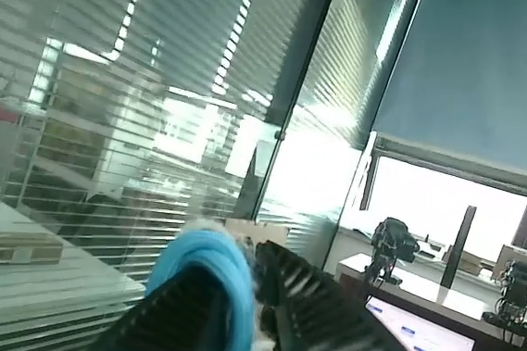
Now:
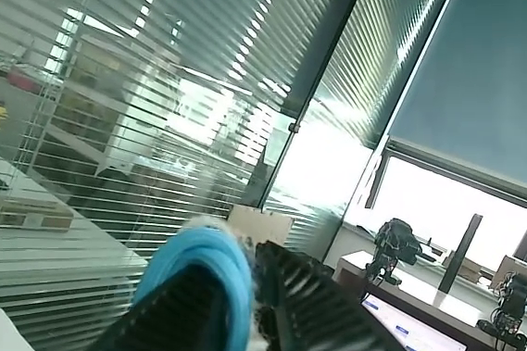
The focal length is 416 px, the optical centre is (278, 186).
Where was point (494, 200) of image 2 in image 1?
[486, 190]
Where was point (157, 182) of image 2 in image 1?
[149, 204]
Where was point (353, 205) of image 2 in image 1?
[347, 208]
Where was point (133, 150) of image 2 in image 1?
[122, 173]
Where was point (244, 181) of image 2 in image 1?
[235, 194]
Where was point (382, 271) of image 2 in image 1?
[382, 272]
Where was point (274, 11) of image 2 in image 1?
[251, 22]
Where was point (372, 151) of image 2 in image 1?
[361, 152]
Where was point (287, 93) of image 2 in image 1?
[270, 101]
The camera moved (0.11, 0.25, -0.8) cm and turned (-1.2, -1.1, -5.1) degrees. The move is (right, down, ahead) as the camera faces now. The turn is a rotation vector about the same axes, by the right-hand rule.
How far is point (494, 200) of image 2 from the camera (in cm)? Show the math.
In image 1: (486, 190)
Lens distortion: small
Corrected for the turn = (486, 190) rotated by (1.2, 1.1, 5.1) degrees = (495, 200)
Shift in x = 495 - 494 = 1 px, too small to triangulate
Depth by eye ≈ 189.7 cm
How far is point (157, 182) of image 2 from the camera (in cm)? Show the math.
In image 1: (149, 204)
Lens distortion: small
Corrected for the turn = (149, 204) rotated by (1.2, 1.1, 5.1) degrees = (157, 184)
Shift in y = 184 - 182 = 2 px, too small to triangulate
Depth by eye ≈ 96.4 cm
